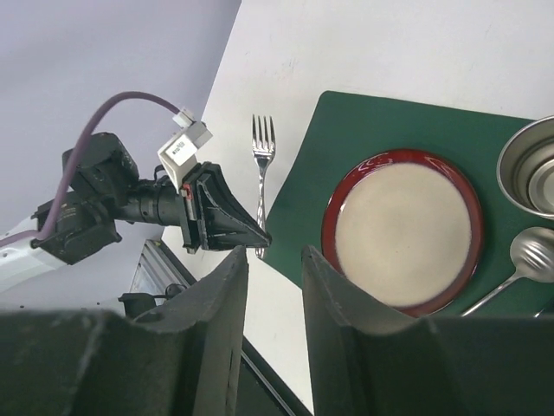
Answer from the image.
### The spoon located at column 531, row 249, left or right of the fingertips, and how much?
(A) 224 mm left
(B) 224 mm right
(B) 224 mm right

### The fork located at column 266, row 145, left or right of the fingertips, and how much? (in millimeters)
13 mm left.

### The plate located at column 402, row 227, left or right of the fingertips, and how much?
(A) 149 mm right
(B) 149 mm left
(A) 149 mm right

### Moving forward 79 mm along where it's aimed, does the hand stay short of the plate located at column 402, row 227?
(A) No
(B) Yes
(B) Yes

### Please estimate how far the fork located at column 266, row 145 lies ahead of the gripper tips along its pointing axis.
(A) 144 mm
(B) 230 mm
(B) 230 mm

